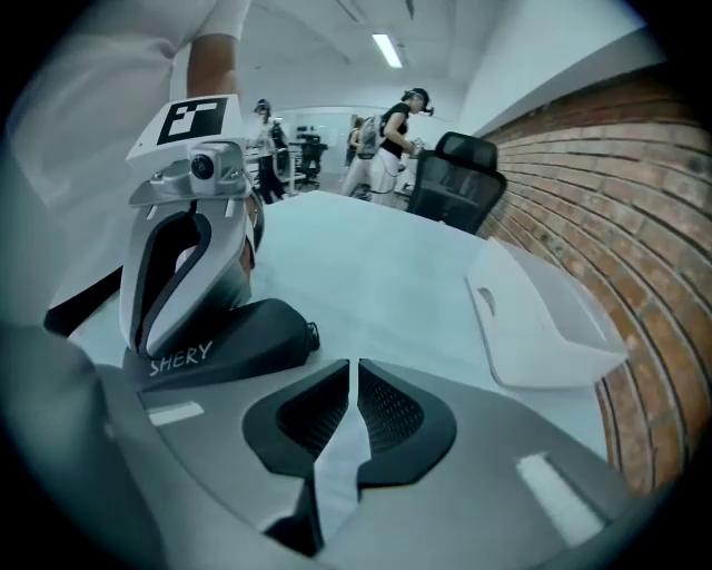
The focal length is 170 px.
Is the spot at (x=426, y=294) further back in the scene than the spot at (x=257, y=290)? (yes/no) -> Yes
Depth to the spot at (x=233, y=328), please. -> Close to 8.9 centimeters.
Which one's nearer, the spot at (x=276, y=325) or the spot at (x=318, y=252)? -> The spot at (x=276, y=325) is nearer the lens.
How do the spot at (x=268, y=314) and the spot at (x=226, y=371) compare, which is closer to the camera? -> the spot at (x=226, y=371)
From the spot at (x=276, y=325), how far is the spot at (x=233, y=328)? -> 2.8 centimeters
